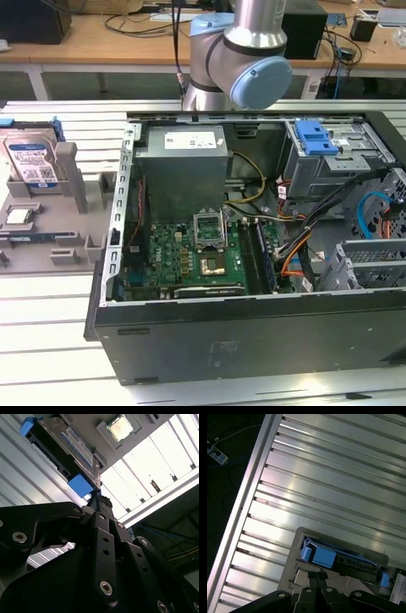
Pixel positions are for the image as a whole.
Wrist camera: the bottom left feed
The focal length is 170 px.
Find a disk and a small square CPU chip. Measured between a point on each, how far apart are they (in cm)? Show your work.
Disk: pixel (65, 442), depth ≈ 20.3 cm
Small square CPU chip: pixel (120, 427), depth ≈ 29.1 cm
Gap in the image plane ≈ 10.4 cm
Depth gap = 29.1 − 20.3 = 8.8 cm
Total distance = √(gap in the image plane² + depth gap²) = √(10.4² + 8.8²) = 13.6 cm
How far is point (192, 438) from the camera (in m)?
0.314
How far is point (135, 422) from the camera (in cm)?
28.9
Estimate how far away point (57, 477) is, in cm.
36.8
